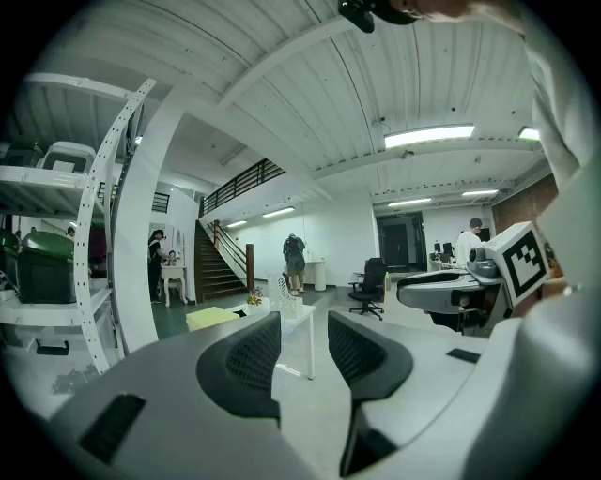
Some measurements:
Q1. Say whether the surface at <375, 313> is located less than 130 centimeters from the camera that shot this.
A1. no

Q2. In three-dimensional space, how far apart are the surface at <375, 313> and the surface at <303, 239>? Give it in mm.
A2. About 2736 millimeters.

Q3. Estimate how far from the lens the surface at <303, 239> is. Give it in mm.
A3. Its depth is about 4237 millimeters.

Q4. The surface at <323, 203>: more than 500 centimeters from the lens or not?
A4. no

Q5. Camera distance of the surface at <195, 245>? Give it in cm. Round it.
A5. Estimated at 244 centimeters.

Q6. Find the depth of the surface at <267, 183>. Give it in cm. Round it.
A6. Maybe 343 centimeters.

